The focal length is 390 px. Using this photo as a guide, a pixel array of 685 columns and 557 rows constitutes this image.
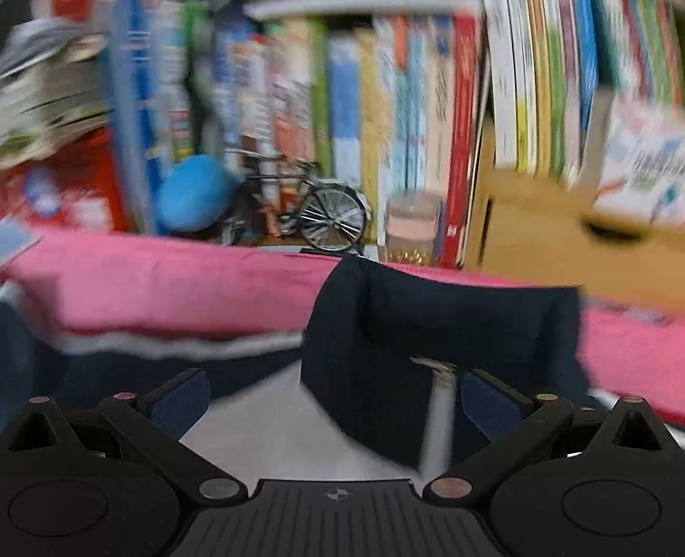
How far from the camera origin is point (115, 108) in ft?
1.113

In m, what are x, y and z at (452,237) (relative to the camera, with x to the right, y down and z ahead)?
(0.095, -0.035, 0.334)

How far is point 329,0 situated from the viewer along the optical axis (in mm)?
281

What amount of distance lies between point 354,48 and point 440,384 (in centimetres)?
28.5

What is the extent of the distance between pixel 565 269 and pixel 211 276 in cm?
30.0

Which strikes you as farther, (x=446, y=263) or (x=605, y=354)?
(x=446, y=263)

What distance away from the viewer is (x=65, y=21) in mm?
281

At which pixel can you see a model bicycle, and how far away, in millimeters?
(318, 211), 384 millimeters

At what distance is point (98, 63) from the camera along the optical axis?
328mm

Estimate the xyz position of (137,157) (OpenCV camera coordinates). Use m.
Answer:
(-0.219, -0.130, 0.371)

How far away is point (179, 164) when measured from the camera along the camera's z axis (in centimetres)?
36.1

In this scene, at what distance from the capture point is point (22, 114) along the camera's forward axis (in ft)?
0.963

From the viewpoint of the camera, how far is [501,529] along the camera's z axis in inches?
1.78

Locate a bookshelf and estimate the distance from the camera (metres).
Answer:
[382,101], 0.328 metres

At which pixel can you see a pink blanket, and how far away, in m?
(160, 275), 0.317 m

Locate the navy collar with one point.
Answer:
(440, 317)

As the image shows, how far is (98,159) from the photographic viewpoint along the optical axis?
0.368 metres

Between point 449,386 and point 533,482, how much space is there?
0.161 meters

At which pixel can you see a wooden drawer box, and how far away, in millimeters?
[592,243], 284 millimeters

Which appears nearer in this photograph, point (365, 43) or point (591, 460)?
point (591, 460)

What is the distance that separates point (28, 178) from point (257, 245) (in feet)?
1.263

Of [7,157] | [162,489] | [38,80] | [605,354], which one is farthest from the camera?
[7,157]
